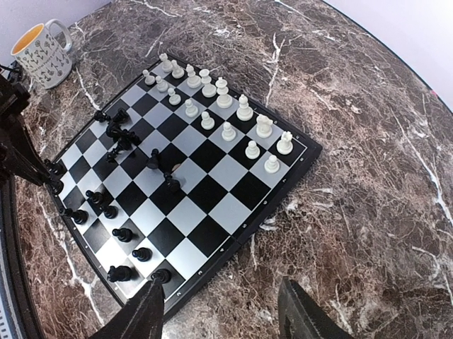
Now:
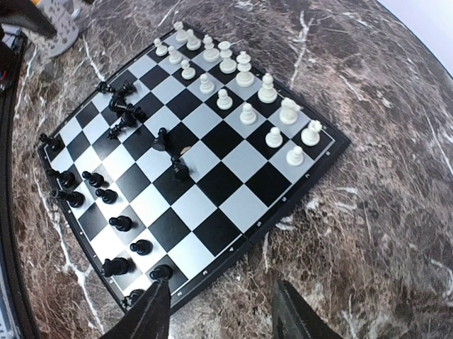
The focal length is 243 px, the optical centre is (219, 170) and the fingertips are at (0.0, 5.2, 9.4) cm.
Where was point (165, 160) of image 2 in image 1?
[159, 177]
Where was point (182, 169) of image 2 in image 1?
[174, 183]
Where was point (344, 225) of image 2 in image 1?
[323, 222]
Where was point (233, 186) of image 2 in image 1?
[220, 195]
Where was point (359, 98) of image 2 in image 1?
[329, 108]
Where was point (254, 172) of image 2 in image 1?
[237, 181]
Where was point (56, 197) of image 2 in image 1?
[63, 214]
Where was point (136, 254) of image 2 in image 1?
[138, 261]
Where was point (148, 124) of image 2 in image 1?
[142, 146]
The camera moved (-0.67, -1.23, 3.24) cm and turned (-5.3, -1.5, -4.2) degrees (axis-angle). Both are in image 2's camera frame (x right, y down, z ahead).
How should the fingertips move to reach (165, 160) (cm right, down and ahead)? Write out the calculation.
Match in image 1: (159, 177)
Lens distortion: small
With the camera's turn undone = (159, 177) rotated by (5.3, 1.5, 4.2) degrees = (166, 150)
Parallax in y = 150 − 160 = -10 px
Pixels from centre = 150 − 170 = -20 px
Depth = (focal length × move down − pixels from centre × move ahead) / parallax = (243 × (-1.23) − (-20) × 3.24) / (-10) = (-298.89 − (-64.8)) / (-10) = -234.09 / (-10) = 23.4 cm
Right of the camera = (x − centre x) × depth / focal length = (165 − 219) × 23.4 / 243 = -5.2 cm
Down from the camera = (y − centre y) × depth / focal length = (160 − 170) × 23.4 / 243 = -1.0 cm
Offset = (right, down, depth) − fingertips = (-5.2, -1.0, 23.4) − (0.0, 5.2, 9.4) = (-5.2, -6.2, 14.0) cm
Between the fingers? no
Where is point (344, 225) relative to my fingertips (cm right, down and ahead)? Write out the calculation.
Match in image 1: (323, 222)
Lens distortion: too large to triangulate
Estimated depth ≈ 21.1 cm
Right of the camera ≈ 12.1 cm
Down from the camera ≈ 5.4 cm
Offset = (right, down, depth) − fingertips = (12.1, 5.4, 21.1) − (0.0, 5.2, 9.4) = (12.1, 0.2, 11.7) cm
Between the fingers? no
